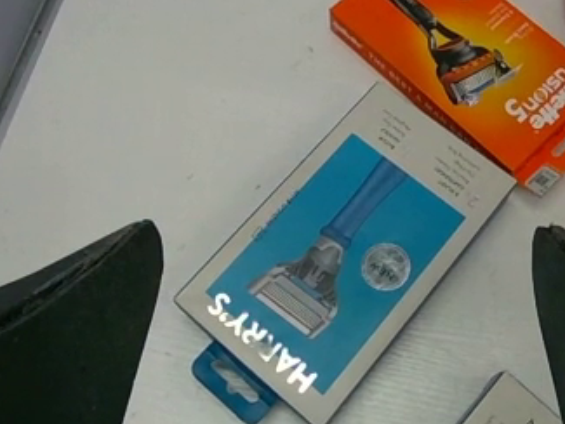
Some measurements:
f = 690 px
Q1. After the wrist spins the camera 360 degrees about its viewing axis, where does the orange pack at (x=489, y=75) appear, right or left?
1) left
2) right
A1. 2

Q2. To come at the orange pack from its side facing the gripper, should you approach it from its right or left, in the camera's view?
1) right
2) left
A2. 2

